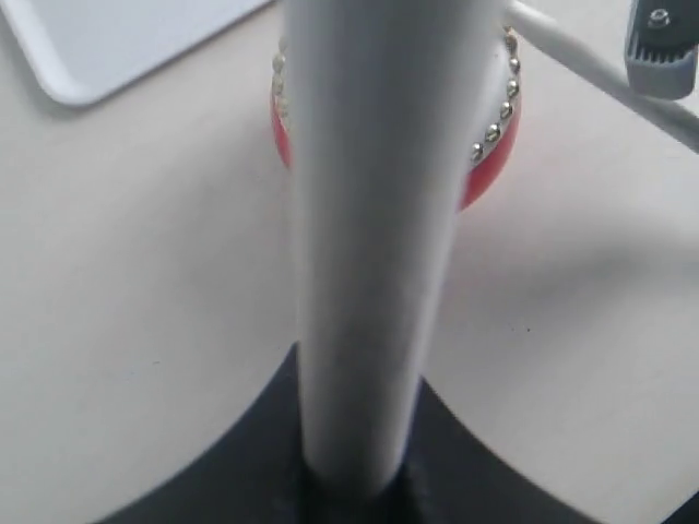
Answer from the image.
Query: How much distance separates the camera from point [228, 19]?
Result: Roughly 15.1 inches
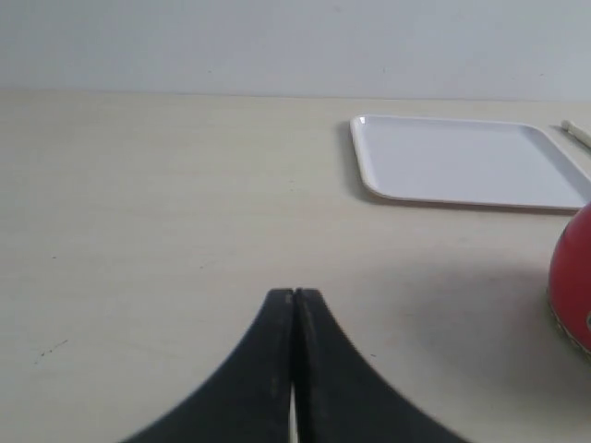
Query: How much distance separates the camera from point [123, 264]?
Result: Roughly 14.6 inches
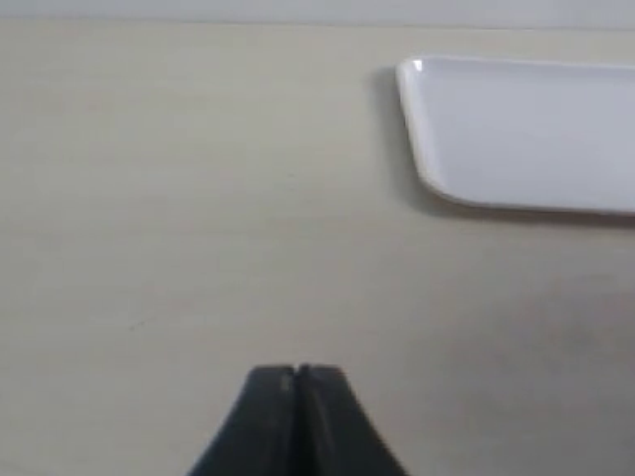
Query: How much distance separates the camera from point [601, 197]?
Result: Roughly 19.3 inches
